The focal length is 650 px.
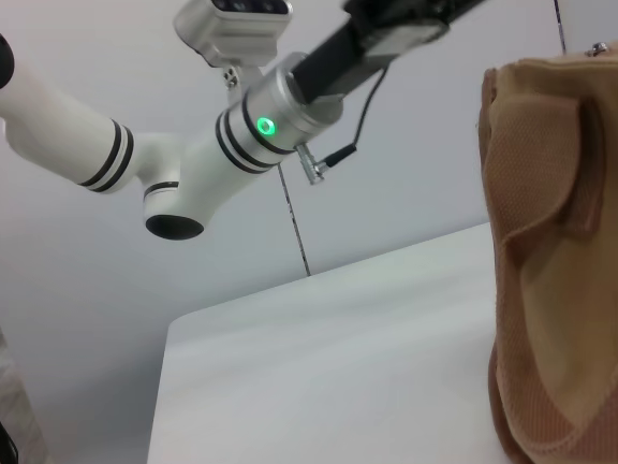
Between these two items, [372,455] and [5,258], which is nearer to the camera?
[372,455]

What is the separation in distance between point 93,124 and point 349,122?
39.6cm

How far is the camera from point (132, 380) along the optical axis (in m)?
0.856

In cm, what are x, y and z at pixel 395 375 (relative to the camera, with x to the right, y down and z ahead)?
(6.9, 11.5, 52.0)

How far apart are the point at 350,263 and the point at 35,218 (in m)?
0.399

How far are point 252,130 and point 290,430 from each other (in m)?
0.227

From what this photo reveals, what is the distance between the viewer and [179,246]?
0.832 metres

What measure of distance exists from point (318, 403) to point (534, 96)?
28.9 cm

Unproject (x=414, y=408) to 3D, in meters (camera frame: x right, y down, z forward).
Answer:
(0.075, 0.126, 0.465)

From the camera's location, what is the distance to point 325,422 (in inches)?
18.79

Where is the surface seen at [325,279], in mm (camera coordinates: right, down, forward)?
(21, 60, 815)

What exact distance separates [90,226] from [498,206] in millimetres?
591

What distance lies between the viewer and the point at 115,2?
2.515ft

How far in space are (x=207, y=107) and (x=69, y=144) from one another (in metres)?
0.326

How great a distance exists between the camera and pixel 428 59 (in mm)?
838

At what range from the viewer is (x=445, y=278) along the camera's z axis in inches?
27.74

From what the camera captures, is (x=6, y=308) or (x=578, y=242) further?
(x=6, y=308)

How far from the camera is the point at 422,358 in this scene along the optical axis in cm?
53.7

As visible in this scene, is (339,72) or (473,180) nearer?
(339,72)

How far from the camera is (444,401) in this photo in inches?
18.27

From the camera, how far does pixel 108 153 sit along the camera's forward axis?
20.37 inches

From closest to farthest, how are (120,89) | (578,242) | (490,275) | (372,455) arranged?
(578,242) < (372,455) < (490,275) < (120,89)

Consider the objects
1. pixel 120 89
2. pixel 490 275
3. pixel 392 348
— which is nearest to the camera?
pixel 392 348
